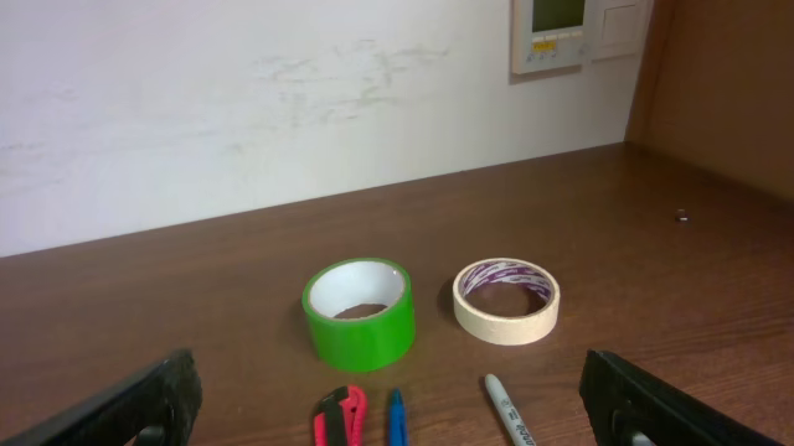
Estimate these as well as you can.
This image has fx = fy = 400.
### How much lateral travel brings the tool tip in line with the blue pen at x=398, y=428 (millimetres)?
3 right

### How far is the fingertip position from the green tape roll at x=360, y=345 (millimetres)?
220

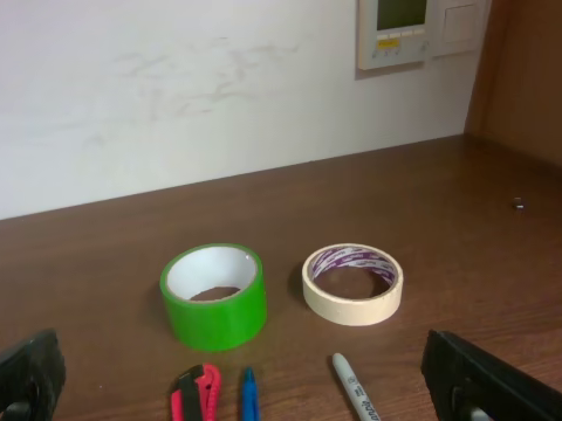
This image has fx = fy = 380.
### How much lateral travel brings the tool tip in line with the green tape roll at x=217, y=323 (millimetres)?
24 left

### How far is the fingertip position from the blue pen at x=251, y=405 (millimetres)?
196

